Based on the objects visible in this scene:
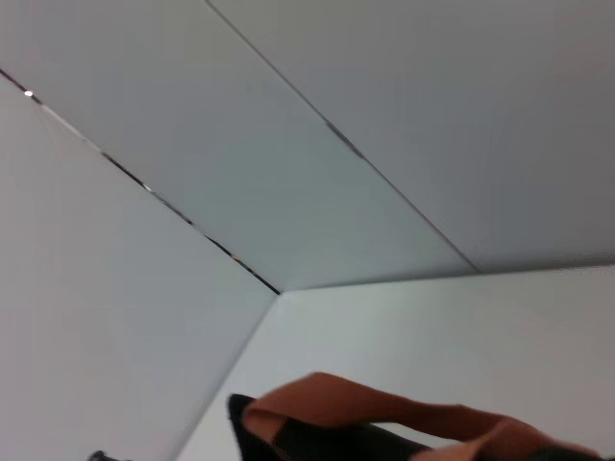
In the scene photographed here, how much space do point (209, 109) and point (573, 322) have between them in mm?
379

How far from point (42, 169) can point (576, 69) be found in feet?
2.23

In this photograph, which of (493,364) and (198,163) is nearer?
(493,364)

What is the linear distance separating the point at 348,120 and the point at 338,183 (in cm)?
10.2

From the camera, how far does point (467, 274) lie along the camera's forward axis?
593mm

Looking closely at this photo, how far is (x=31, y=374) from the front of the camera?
0.75m

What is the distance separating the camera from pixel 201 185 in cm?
73.9

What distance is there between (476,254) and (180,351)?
489 millimetres

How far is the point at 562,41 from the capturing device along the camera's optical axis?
32.3 centimetres

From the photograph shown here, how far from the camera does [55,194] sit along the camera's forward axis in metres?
0.79

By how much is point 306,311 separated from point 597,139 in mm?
514

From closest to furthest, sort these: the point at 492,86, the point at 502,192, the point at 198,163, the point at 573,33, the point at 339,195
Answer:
the point at 573,33 → the point at 492,86 → the point at 502,192 → the point at 339,195 → the point at 198,163

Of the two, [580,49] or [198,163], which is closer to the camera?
[580,49]

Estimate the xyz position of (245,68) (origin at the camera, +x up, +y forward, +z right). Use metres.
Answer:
(0.137, 0.491, -0.058)

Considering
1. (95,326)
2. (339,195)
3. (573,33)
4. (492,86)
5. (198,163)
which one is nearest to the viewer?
(573,33)

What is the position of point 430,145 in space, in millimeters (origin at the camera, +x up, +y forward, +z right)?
(67, 449, 90)

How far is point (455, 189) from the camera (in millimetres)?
481

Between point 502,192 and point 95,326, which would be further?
point 95,326

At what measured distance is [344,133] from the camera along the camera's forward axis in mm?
491

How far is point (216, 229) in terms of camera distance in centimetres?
83.7

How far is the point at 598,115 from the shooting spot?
1.150 ft

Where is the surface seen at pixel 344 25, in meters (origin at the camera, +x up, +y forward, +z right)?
(0.138, 0.391, 0.020)

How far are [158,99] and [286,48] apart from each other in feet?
0.75
